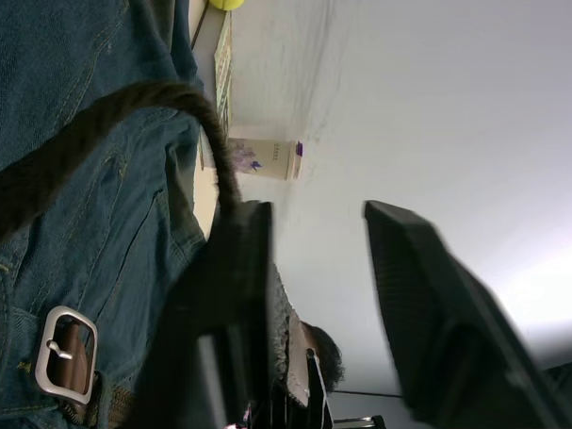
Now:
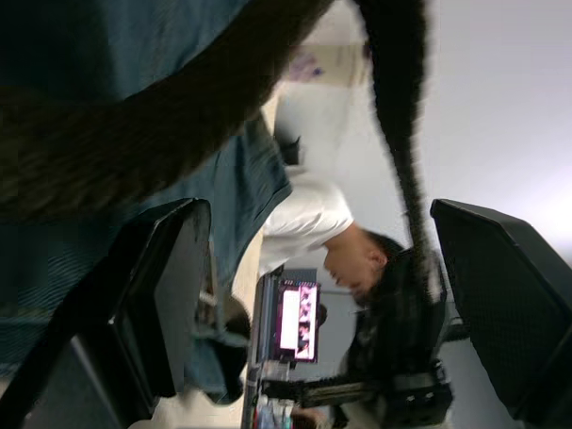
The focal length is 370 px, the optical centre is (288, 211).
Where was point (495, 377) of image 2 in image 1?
on the gripper
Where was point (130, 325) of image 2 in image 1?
on the gripper
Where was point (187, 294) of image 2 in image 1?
on the gripper
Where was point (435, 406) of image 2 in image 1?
out of view
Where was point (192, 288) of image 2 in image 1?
on the gripper
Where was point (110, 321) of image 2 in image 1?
on the gripper
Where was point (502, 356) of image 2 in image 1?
on the gripper
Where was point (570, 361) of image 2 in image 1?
on the gripper
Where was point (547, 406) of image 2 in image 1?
on the gripper
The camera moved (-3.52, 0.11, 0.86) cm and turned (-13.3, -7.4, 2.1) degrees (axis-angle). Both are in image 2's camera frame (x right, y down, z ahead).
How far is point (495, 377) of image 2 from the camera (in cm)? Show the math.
Match in image 1: it moves with the camera, so can't triangulate
Depth: about 7.5 cm
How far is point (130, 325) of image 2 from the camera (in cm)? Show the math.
Match in image 1: it moves with the camera, so can't triangulate
Depth: about 5.9 cm
